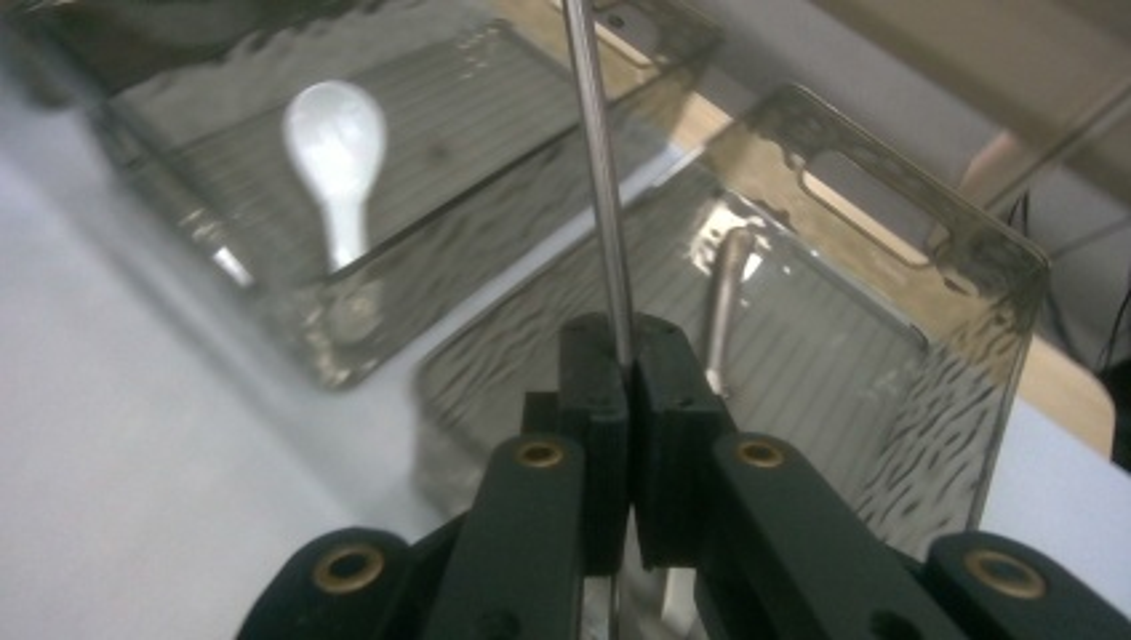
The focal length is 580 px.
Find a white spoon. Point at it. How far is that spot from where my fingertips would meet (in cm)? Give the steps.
Where the fingertips would meet: pixel (610, 354), depth ≈ 11.2 cm
White spoon: pixel (334, 132), depth ≈ 27.4 cm
Forward = object depth - fingertip depth = 27.4 - 11.2 = 16.2 cm
Right of the fingertips ≈ -11.8 cm
Down from the fingertips ≈ -9.6 cm
Straight-line distance = sqrt(forward^2 + right^2 + down^2) = sqrt(16.2^2 + (-11.8)^2 + (-9.6)^2) = 22.2 cm
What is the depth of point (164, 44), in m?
0.23
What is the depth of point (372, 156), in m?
0.28
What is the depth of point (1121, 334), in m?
1.34
